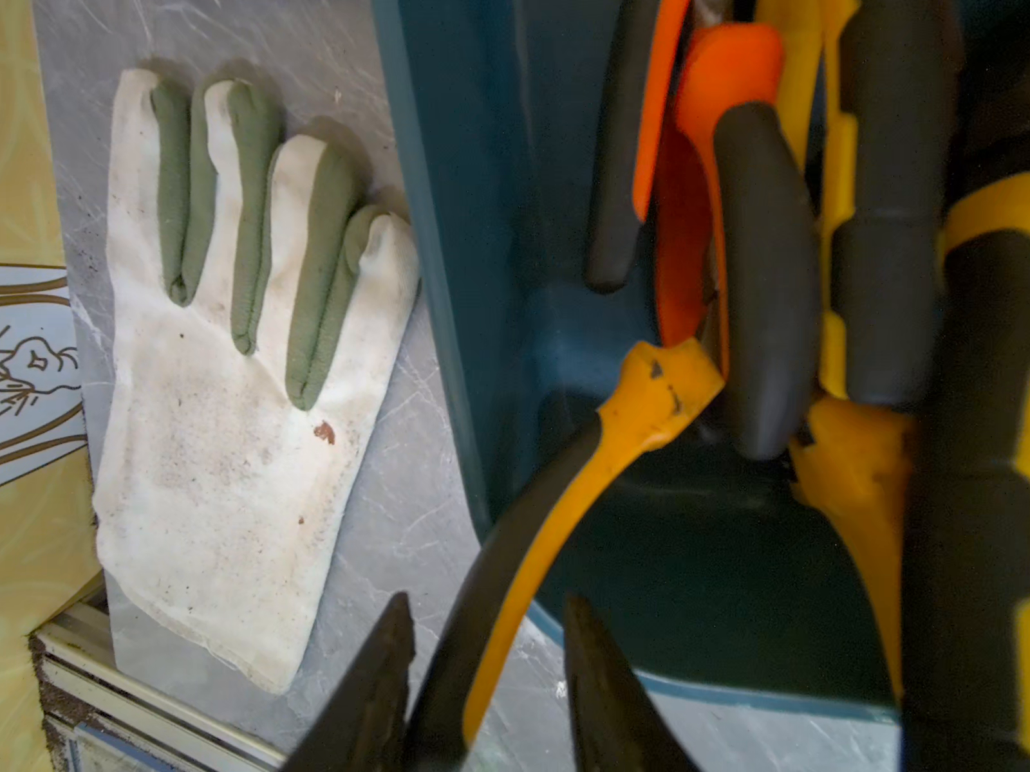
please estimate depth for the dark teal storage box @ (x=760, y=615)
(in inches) About 4.3 in.
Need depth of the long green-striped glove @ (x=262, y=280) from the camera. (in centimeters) About 17.2 cm.
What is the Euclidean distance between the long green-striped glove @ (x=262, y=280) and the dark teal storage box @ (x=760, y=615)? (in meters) About 0.193 m.
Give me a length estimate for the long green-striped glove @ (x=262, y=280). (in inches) About 10.5 in.
